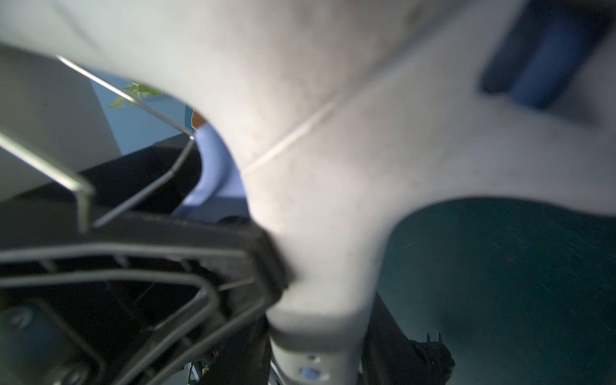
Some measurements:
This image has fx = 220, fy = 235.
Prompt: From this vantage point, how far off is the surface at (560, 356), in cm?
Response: 20.4 cm.

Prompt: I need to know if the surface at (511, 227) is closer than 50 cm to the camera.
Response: Yes.

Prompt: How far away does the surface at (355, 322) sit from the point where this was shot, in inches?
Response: 2.7 in.

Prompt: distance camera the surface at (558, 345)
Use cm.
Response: 20.7 cm.

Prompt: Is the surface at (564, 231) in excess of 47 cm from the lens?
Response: No.

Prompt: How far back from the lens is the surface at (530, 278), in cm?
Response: 23.3 cm.

